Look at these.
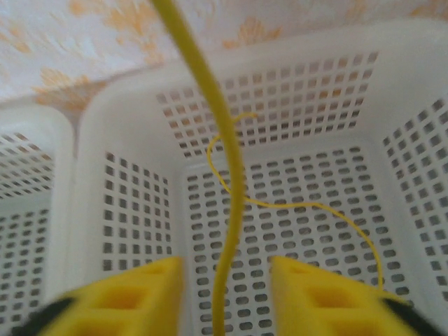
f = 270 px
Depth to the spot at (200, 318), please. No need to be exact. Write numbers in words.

Twenty-three centimetres.

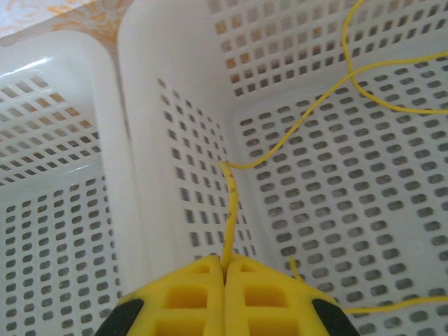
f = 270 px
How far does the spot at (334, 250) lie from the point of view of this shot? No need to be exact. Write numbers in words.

Nineteen centimetres.

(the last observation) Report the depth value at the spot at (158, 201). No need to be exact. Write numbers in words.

Eleven centimetres.

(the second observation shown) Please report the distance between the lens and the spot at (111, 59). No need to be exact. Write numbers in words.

Fourteen centimetres.

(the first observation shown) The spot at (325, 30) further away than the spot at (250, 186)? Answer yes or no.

No.

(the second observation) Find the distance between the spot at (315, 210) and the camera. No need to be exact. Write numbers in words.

Nineteen centimetres.

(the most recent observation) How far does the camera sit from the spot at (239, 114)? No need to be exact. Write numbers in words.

Twenty-two centimetres.

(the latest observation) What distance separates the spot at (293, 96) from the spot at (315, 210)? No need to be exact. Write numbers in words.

Nine centimetres.

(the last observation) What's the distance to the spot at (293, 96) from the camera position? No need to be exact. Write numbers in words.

Twenty-two centimetres.

